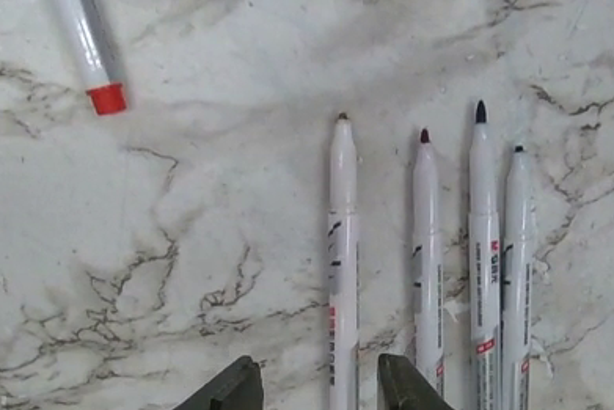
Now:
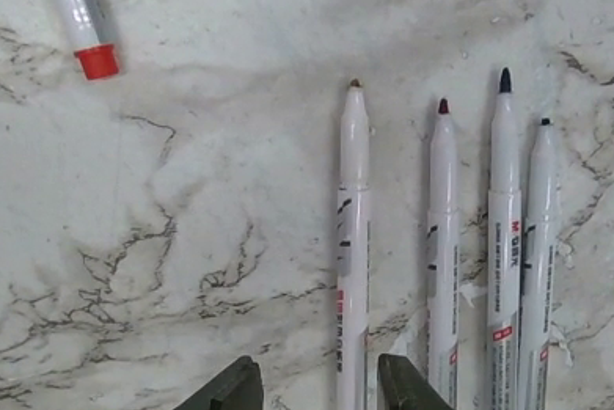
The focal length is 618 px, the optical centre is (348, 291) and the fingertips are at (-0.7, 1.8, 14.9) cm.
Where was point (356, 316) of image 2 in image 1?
[347, 331]
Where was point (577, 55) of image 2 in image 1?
[546, 88]
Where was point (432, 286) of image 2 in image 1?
[418, 303]
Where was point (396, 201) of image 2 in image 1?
[383, 224]
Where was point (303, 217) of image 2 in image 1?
[297, 239]
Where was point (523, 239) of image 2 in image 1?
[502, 257]
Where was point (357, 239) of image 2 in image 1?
[347, 259]
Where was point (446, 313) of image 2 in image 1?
[432, 327]
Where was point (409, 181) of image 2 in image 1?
[394, 205]
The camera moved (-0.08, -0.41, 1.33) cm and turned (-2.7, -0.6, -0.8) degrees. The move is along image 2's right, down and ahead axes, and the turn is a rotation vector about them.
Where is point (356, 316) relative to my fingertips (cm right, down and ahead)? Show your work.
In image 1: (347, 331)
Lens distortion: small
Without the rotation = (347, 331) rotated by (2.7, 0.6, 0.8) degrees = (353, 302)
Parallax in y = 302 - 316 = -14 px
Pixels from centre = 302 - 291 = 11 px
Depth = (focal length * move down - pixels from centre * move ahead) / parallax = (618 * (-0.41) - 11 * 1.33) / (-14) = (-253.38 - 14.63) / (-14) = -268.01 / (-14) = 19.1 cm
Right of the camera = (x - centre x) * depth / focal length = (356 - 348) * 19.1 / 618 = 0.2 cm
Down from the camera = (y - centre y) * depth / focal length = (316 - 291) * 19.1 / 618 = 0.8 cm
Offset = (right, down, depth) - fingertips = (0.2, 0.8, 19.1) - (-0.7, 1.8, 14.9) = (0.9, -1.0, 4.2) cm
Between the fingers? no
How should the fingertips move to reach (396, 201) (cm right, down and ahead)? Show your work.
In image 1: (383, 224)
Lens distortion: small
Without the rotation = (383, 224) rotated by (2.7, 0.6, 0.8) degrees = (391, 195)
Parallax in y = 195 - 201 = -6 px, too small to triangulate
Estimated depth ≈ 19.4 cm
Right of the camera = (x - centre x) * depth / focal length = (396 - 348) * 19.4 / 618 = 1.5 cm
Down from the camera = (y - centre y) * depth / focal length = (201 - 291) * 19.4 / 618 = -2.8 cm
Offset = (right, down, depth) - fingertips = (1.5, -2.8, 19.4) - (-0.7, 1.8, 14.9) = (2.2, -4.6, 4.5) cm
Between the fingers? no
